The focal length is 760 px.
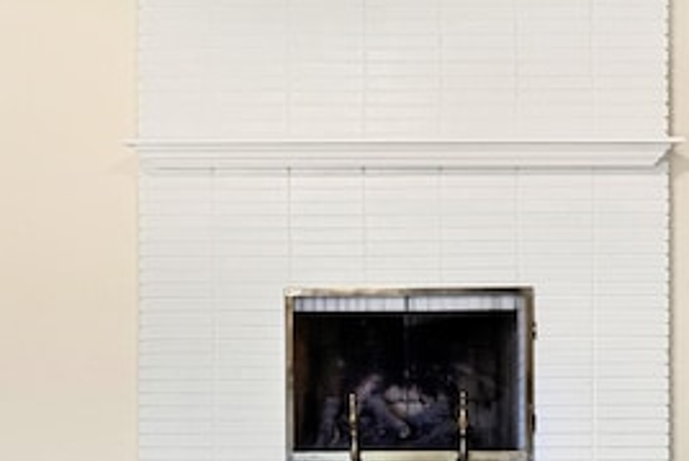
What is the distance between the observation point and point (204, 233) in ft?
9.81

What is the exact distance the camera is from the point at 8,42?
10.0ft

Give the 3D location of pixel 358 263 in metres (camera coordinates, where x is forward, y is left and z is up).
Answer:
(2.95, -0.06, -0.13)

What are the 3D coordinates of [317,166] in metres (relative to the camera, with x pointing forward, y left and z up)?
(2.92, 0.10, 0.25)

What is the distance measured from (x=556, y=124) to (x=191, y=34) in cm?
145

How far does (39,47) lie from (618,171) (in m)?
2.32

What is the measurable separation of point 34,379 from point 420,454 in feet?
5.06

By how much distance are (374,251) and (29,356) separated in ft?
4.66

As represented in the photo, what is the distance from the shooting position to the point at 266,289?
2978 millimetres

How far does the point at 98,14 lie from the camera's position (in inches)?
120

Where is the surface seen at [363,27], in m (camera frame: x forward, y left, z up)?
(2.90, -0.08, 0.78)

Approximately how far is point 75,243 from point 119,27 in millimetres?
870

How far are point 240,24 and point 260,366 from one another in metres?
1.33

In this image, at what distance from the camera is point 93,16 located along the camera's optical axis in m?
3.04

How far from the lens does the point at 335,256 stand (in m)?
2.95

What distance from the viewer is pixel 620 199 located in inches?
113

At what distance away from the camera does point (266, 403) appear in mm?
2975

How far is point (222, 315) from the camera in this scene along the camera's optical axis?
299 cm
